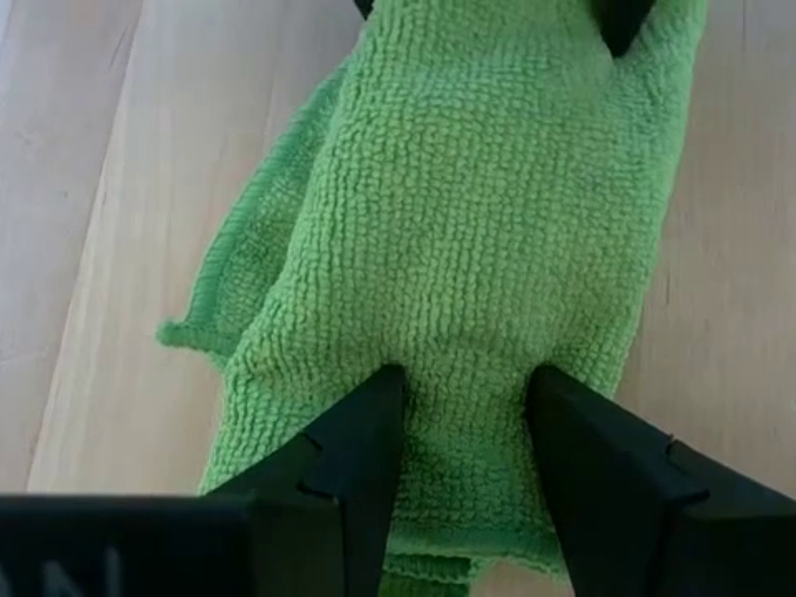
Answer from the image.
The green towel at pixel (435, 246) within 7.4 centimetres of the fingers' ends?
yes
